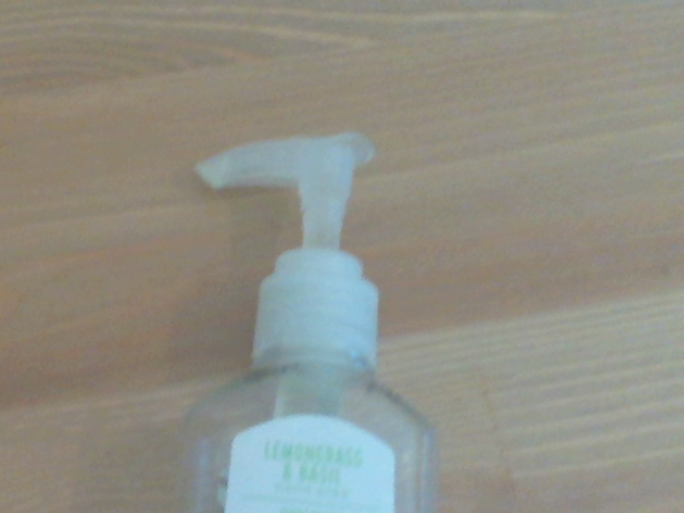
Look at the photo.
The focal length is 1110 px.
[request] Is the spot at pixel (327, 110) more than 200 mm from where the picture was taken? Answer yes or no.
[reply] yes
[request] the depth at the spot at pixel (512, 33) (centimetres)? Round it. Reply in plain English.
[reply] The distance between the lens and the spot at pixel (512, 33) is 32 cm.
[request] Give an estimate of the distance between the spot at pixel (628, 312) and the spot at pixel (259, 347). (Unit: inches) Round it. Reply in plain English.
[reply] Taking depth into account, the spot at pixel (628, 312) and the spot at pixel (259, 347) are 4 in apart.
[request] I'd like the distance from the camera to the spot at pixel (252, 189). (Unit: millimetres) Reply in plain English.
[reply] The range from the camera to the spot at pixel (252, 189) is 290 mm.
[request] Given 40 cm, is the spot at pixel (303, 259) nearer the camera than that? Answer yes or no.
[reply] yes
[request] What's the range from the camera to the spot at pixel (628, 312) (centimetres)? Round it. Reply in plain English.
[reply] The z-distance from the camera to the spot at pixel (628, 312) is 29 cm.
